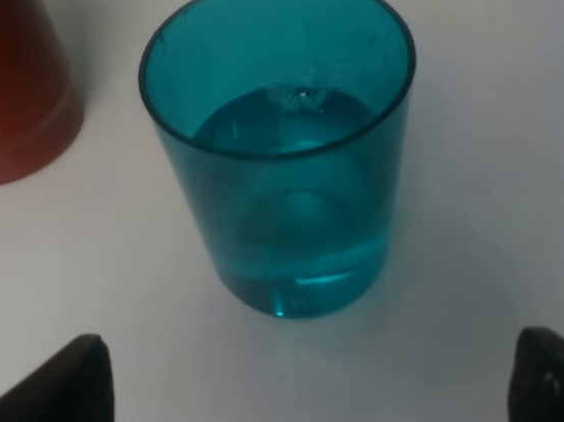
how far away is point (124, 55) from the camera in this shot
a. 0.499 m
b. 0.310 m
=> b.
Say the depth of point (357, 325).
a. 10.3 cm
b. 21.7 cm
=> b.
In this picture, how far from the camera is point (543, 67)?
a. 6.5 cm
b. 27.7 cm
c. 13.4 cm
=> b.
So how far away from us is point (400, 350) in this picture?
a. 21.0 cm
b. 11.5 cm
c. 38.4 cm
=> a.
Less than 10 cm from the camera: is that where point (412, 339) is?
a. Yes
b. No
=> b.
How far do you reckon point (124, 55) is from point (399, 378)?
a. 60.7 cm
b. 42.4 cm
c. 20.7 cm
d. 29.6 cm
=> c.
